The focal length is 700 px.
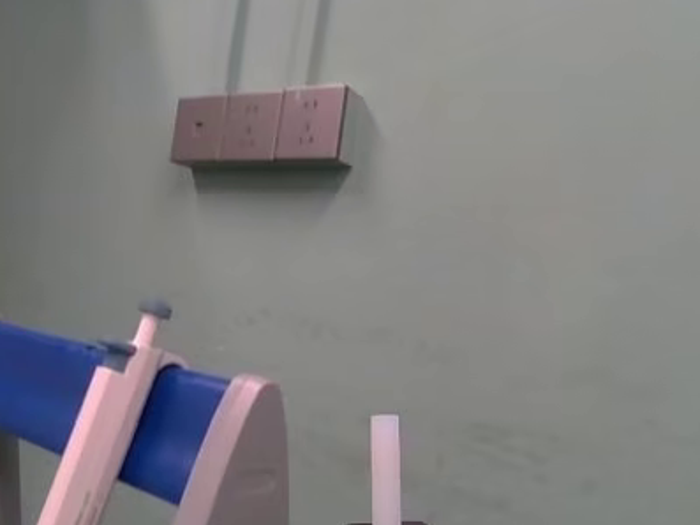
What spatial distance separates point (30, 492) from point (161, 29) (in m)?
0.70

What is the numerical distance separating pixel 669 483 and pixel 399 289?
31.9 cm

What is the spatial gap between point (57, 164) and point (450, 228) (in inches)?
26.97

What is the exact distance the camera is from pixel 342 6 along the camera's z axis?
0.85 meters

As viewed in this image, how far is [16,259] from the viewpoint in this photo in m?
1.12

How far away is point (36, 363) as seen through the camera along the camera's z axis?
1.499ft

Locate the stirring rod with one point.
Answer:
(385, 483)

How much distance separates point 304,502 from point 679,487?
39.1 centimetres

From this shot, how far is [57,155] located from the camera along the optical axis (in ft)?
3.61

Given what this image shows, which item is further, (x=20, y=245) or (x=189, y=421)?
(x=20, y=245)

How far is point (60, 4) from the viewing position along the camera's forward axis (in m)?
1.16

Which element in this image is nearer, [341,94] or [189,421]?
[189,421]

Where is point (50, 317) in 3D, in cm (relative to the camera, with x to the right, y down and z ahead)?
(-45.9, 8.5, 105.3)

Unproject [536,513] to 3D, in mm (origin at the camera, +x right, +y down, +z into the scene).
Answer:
(175, 236, 641)

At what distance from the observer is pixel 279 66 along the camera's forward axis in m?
0.89

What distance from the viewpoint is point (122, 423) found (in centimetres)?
36.5

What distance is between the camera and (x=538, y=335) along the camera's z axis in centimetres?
66.9

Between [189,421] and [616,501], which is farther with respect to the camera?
[616,501]
